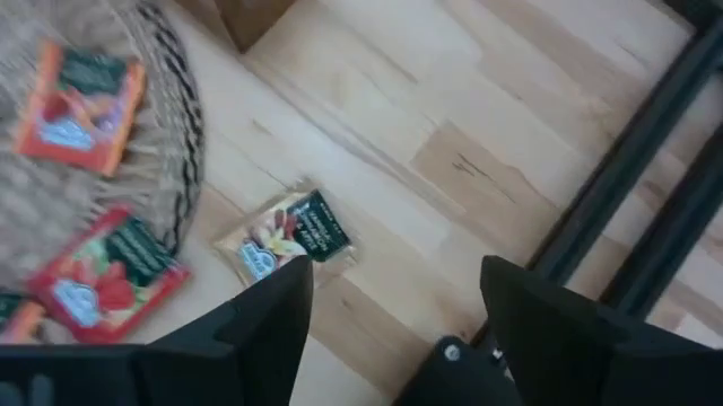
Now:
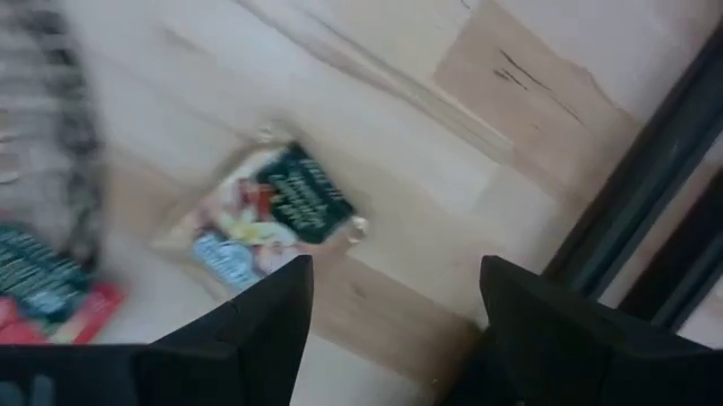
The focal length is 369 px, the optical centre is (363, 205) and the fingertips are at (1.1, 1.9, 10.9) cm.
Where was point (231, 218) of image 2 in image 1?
[267, 234]
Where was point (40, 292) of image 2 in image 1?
[141, 262]
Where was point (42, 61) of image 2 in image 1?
[187, 131]
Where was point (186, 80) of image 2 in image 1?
[259, 150]
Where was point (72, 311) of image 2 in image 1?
[153, 281]
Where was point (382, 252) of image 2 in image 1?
[367, 277]
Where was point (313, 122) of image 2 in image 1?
[331, 182]
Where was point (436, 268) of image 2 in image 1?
[404, 295]
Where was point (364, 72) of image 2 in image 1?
[367, 156]
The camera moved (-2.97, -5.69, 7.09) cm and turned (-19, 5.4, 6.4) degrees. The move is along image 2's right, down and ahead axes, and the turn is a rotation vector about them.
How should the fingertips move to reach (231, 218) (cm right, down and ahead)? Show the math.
In image 1: (267, 234)
Lens distortion: small
Without the rotation = (267, 234) rotated by (19, -5.4, -6.4) degrees = (223, 122)
Shift in y = 122 - 218 = -96 px
Pixels from centre = 122 - 205 = -83 px
Depth = (focal length * move down - pixels from centre * move ahead) / shift = (369 * (-5.69) - (-83) * 7.09) / (-96) = (-2099.61 - (-588.47)) / (-96) = -1511.14 / (-96) = 15.7 cm
Right of the camera = (x - centre x) * depth / focal length = (231 - 363) * 15.7 / 369 = -5.6 cm
Down from the camera = (y - centre y) * depth / focal length = (218 - 205) * 15.7 / 369 = 0.6 cm
From the fingertips = (right, down, depth) - fingertips = (-5.6, 0.6, 15.7) - (1.1, 1.9, 10.9) = (-6.7, -1.3, 4.8) cm
Is that point where the fingertips would close? no
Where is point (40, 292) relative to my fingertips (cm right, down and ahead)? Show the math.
In image 1: (141, 262)
Lens distortion: small
Without the rotation = (141, 262) rotated by (19, -5.4, -6.4) degrees = (94, 166)
Shift in y = 166 - 292 = -126 px
Pixels from centre = 166 - 205 = -39 px
Depth = (focal length * move down - pixels from centre * move ahead) / shift = (369 * (-5.69) - (-39) * 7.09) / (-126) = (-2099.61 - (-276.51)) / (-126) = -1823.1 / (-126) = 14.5 cm
Right of the camera: about -12.9 cm
Down from the camera: about 3.5 cm
From the fingertips = (right, down, depth) - fingertips = (-12.9, 3.5, 14.5) - (1.1, 1.9, 10.9) = (-14.0, 1.6, 3.6) cm
Is that point where the fingertips would close? no
